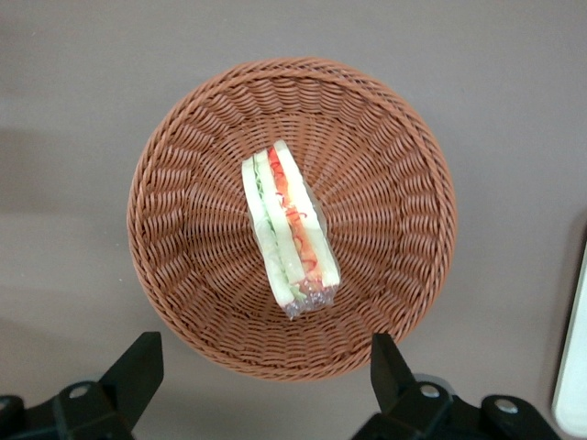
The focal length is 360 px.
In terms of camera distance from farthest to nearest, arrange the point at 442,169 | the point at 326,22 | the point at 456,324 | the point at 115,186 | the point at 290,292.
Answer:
the point at 456,324, the point at 115,186, the point at 326,22, the point at 442,169, the point at 290,292

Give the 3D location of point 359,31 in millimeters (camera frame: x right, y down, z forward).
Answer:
(61, -187, 342)

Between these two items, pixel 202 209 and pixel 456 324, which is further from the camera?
pixel 456 324

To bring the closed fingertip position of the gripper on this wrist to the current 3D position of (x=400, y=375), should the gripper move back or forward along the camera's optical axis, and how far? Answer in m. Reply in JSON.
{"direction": "back", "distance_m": 0.049}

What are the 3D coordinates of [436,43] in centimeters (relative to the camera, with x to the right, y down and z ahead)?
(13.6, -17.7, 34.4)

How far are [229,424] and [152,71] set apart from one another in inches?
15.38

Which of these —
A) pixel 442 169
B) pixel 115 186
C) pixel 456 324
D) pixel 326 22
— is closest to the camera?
pixel 442 169

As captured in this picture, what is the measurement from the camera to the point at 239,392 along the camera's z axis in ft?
1.32

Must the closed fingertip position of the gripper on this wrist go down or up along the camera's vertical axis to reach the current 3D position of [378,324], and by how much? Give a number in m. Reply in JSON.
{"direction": "down", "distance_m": 0.044}

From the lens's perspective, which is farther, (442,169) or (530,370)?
(530,370)

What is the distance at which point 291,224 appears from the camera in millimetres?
269

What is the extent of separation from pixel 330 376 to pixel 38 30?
433 millimetres

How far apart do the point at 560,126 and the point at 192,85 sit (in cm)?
37.2

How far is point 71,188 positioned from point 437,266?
367 millimetres

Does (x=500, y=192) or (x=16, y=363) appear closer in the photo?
(x=500, y=192)

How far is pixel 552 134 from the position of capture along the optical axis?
1.175 ft

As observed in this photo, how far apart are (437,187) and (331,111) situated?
119 mm

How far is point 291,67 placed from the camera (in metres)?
0.29

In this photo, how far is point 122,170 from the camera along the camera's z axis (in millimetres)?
361

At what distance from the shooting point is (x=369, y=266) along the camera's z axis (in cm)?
36.2

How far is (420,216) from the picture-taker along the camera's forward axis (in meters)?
0.34

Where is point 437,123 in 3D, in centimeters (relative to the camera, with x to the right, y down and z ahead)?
(14.2, -10.2, 35.6)

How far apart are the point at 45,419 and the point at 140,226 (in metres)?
0.23

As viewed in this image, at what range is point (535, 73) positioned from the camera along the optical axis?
34.9cm

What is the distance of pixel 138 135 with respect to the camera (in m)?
0.36

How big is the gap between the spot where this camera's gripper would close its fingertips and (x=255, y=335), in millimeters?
208

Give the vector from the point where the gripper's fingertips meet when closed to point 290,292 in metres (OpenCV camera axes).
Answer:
(0.008, -0.005, 0.083)
